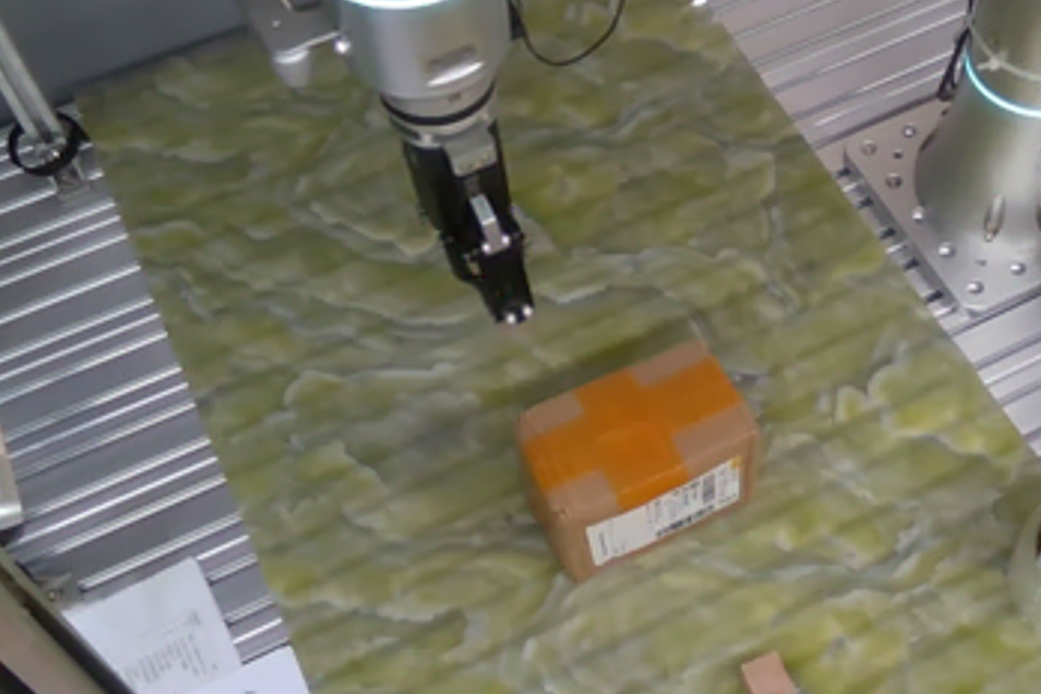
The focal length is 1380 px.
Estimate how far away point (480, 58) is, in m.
0.772
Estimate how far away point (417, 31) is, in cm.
73.3
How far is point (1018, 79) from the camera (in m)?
1.090
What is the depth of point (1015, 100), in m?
1.108
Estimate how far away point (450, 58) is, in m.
0.757
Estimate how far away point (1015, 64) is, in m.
1.080
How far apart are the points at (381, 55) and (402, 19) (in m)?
0.033
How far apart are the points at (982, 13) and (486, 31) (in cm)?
48.0
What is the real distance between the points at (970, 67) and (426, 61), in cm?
53.7
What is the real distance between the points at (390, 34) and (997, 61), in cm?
53.8
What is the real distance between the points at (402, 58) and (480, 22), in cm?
4.7
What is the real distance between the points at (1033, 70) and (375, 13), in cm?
55.2
